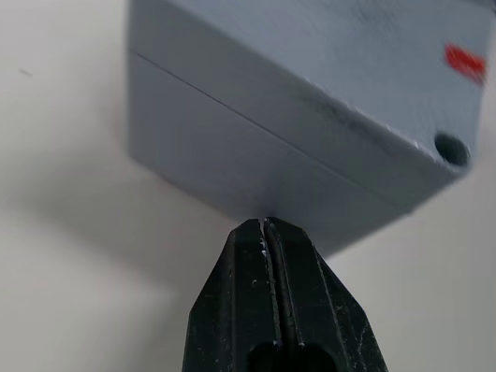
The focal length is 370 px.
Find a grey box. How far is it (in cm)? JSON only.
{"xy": [303, 101], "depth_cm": 6.7}
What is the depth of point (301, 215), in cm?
8.9
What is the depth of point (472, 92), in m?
0.07
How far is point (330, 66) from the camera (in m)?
0.07
